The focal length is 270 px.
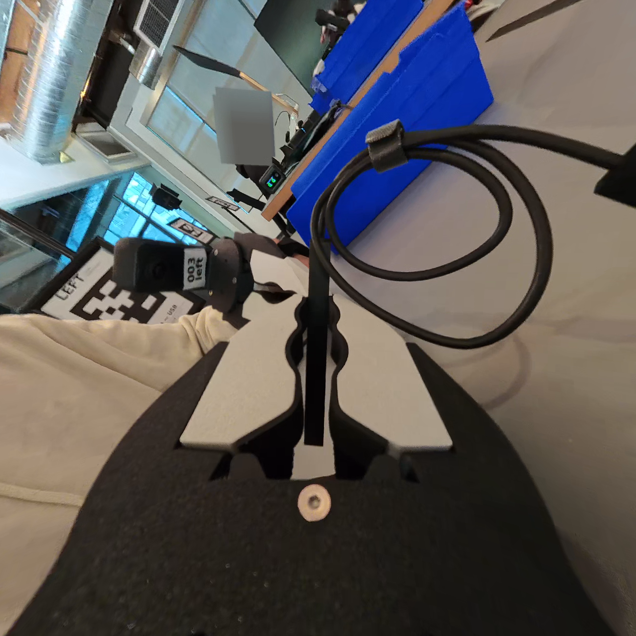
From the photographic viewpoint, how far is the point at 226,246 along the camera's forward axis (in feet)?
0.839

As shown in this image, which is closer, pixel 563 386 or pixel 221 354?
pixel 221 354

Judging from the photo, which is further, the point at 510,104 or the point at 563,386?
the point at 510,104

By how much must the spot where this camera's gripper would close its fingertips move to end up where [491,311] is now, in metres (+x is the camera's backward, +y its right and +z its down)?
(-0.027, 0.111, 0.005)

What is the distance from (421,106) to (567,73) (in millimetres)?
130

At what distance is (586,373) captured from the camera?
0.389ft

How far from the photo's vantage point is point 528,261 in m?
0.170

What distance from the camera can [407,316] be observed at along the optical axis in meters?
0.226

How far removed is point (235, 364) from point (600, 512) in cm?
13.8

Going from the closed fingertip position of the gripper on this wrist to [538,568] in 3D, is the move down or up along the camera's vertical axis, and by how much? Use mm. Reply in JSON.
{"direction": "down", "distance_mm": 52}

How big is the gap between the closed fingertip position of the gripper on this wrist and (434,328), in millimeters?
103

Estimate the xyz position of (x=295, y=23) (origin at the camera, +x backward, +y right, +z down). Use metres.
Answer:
(-2.837, -0.241, -3.133)

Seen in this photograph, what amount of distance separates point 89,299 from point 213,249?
61.4 centimetres

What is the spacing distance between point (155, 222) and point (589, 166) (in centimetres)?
590.1

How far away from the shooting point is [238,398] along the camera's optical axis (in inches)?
2.89

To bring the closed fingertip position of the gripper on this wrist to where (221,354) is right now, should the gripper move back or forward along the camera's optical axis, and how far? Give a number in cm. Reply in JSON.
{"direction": "back", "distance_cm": 5.5}

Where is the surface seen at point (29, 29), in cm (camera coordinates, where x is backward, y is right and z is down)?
(-256.1, -277.1, -276.8)

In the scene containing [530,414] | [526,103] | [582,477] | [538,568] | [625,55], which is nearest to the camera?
[538,568]

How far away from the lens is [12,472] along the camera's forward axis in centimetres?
25.7

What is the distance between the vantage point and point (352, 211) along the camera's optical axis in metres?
0.381

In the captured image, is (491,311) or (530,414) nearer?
(530,414)

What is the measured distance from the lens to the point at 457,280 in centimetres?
20.7

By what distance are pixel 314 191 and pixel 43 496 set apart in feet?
1.442

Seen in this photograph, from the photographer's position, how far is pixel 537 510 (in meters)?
0.052

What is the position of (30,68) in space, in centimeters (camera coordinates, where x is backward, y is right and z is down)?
(-239.5, -257.7, -224.4)

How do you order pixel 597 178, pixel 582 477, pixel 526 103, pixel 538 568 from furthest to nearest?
1. pixel 526 103
2. pixel 597 178
3. pixel 582 477
4. pixel 538 568

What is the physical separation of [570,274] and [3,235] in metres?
4.779
